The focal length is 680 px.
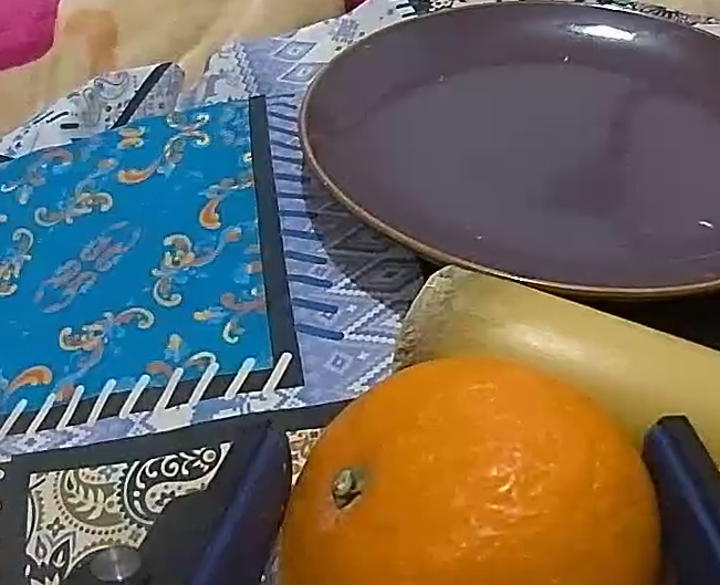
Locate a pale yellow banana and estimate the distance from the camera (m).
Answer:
(601, 351), 0.135 m

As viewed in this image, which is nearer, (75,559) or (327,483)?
(327,483)

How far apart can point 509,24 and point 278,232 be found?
153mm

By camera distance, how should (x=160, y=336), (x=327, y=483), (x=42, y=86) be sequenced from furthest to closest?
(x=42, y=86) > (x=160, y=336) > (x=327, y=483)

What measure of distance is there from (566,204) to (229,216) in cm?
11.2

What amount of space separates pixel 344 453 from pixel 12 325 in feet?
0.480

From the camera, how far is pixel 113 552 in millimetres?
81

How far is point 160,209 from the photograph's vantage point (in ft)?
0.763

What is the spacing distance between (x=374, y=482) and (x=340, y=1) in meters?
0.380

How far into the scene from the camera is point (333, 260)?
8.16 inches

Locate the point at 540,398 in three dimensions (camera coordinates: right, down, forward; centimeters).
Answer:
(2.7, 1.7, 10.1)

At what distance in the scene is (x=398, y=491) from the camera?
0.093 metres

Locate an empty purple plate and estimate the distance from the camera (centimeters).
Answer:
[566, 139], 23.5 centimeters

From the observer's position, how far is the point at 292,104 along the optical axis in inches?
10.64

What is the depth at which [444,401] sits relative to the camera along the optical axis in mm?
102

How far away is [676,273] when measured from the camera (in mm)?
169

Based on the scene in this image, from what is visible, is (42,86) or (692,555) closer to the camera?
(692,555)

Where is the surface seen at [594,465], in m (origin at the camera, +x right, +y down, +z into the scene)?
(0.033, 0.025, 0.092)

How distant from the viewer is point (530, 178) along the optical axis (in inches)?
8.66
